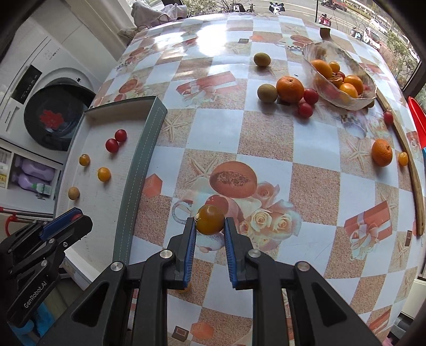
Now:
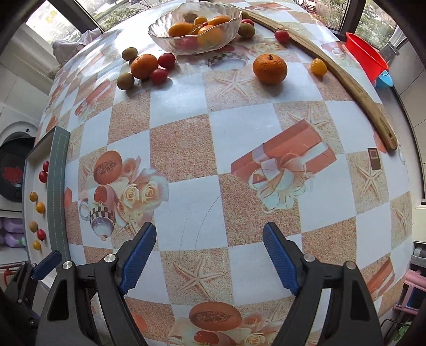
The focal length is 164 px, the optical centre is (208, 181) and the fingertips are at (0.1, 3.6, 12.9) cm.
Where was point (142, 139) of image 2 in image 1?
[283, 169]
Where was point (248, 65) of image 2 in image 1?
[367, 138]
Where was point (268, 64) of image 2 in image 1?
[386, 153]
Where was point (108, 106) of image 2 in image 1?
[236, 108]
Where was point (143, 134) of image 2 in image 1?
[286, 164]
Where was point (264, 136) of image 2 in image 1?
[365, 206]
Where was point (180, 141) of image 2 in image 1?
[318, 188]
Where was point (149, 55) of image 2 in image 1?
[299, 82]
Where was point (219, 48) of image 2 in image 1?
[352, 109]
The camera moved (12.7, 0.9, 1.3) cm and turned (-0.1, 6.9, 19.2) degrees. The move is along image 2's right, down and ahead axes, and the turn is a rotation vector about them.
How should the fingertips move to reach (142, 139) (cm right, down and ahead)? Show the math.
Same point in image 1: (283, 169)
Lens distortion: too large to triangulate
Estimated depth ~ 16.5 cm
Right of the camera ~ -7.3 cm
Down from the camera ~ -4.6 cm
Offset = (right, down, depth) - fingertips = (-7.3, -4.6, 16.5) - (0.1, 3.6, 12.9) = (-7.4, -8.2, 3.6) cm
Between the fingers? no
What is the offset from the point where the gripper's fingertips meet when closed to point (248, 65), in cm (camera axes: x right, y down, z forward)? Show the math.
Same point in image 1: (367, 138)
Lens distortion: too large to triangulate
Estimated depth ~ 15.5 cm
Right of the camera ~ 4.7 cm
Down from the camera ~ -13.9 cm
Offset = (right, down, depth) - fingertips = (4.7, -13.9, 15.5) - (0.1, 3.6, 12.9) = (4.6, -17.5, 2.6) cm
Between the fingers? no
